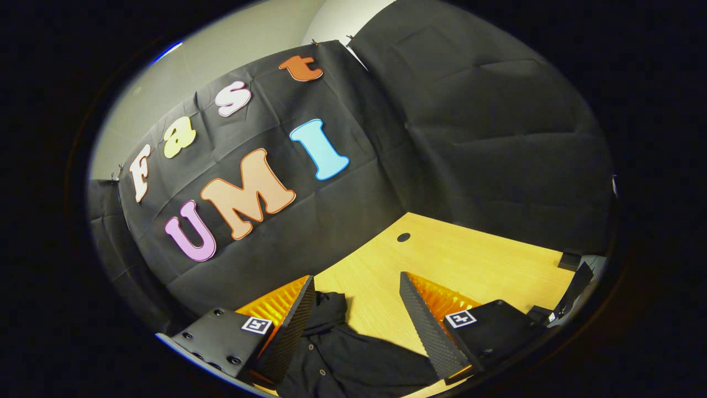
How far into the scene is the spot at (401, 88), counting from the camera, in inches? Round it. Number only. 27
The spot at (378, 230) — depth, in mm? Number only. 855
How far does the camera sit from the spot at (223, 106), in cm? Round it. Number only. 57
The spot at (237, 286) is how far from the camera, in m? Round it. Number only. 0.72
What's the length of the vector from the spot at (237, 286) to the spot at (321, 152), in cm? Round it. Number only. 83
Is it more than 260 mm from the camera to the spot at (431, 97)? Yes.
